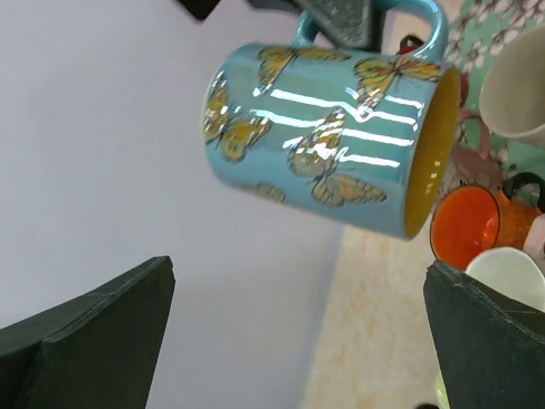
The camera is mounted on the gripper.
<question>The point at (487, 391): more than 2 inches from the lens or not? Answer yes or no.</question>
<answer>yes</answer>
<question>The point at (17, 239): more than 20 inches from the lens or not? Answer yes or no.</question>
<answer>yes</answer>
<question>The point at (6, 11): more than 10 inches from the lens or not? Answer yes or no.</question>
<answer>yes</answer>
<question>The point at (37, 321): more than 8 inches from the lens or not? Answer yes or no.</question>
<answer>no</answer>
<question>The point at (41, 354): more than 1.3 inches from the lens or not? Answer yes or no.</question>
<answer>yes</answer>
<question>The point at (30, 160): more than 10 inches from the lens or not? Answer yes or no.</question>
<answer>yes</answer>
